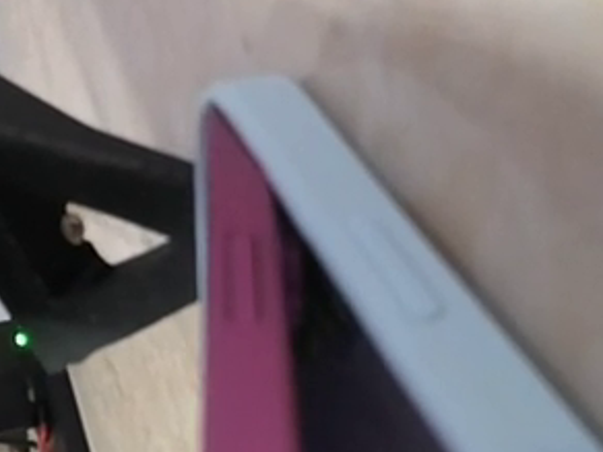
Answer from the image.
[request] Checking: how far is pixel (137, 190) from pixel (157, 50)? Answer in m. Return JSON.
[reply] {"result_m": 0.056}
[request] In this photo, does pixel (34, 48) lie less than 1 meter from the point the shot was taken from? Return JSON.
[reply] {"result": true}
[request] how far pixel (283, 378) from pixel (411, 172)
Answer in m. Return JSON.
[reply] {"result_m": 0.042}
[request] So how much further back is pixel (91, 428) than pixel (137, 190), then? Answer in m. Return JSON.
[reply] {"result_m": 0.293}
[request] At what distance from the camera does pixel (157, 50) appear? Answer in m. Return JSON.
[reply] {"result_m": 0.223}
